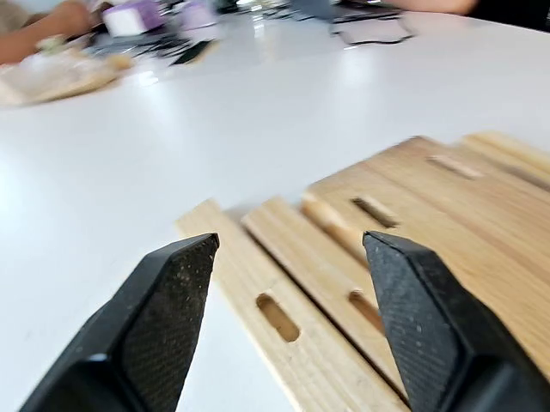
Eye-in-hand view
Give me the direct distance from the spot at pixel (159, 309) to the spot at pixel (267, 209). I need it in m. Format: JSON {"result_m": 0.13}
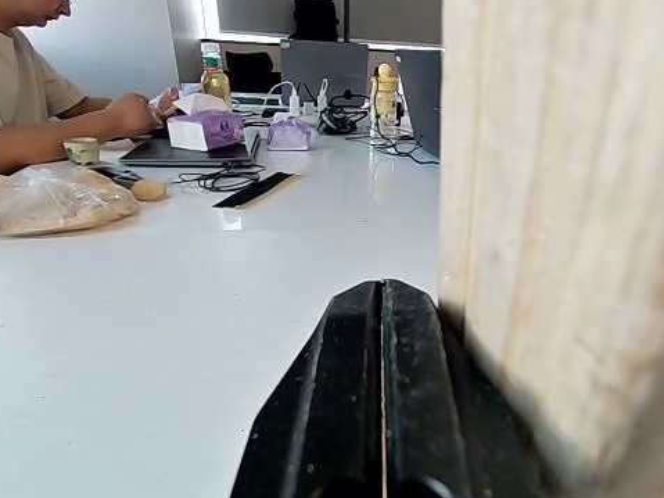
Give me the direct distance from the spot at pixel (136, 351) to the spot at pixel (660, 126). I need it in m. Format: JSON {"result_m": 0.36}
